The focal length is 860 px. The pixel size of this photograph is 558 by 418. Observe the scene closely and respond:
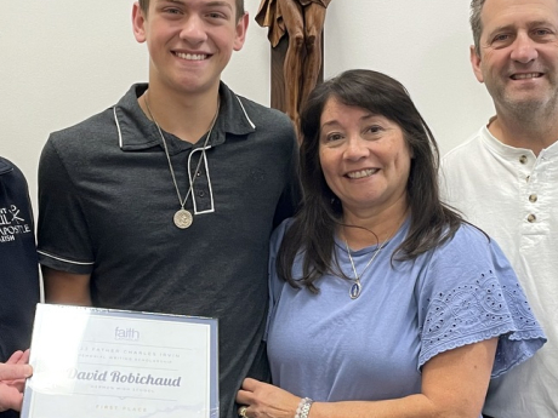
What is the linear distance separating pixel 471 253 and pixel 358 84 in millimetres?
390

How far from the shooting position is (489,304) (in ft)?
5.10

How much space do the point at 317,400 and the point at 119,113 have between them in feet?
2.25

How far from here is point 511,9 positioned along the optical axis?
1829mm

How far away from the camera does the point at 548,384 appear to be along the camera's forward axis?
1.72 m

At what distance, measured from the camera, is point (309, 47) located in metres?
2.08

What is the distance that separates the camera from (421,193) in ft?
5.55

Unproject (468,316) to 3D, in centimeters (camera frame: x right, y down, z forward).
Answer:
(34, 19, 153)

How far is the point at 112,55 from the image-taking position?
7.33 ft

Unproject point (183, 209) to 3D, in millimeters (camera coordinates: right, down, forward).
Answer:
(-184, 1, 1650)

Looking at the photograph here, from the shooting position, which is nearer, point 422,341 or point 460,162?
point 422,341

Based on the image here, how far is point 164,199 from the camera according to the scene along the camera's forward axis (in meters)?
1.65

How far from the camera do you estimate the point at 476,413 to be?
155cm

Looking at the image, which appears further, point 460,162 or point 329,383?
point 460,162

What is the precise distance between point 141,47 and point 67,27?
19 centimetres

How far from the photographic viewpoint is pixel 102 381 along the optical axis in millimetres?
1428

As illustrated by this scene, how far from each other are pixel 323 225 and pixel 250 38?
0.73 m

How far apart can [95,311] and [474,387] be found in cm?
69

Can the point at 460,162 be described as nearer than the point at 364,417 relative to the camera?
No

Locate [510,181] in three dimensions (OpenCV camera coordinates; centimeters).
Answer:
(48, -6, 181)

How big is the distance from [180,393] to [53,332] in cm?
24
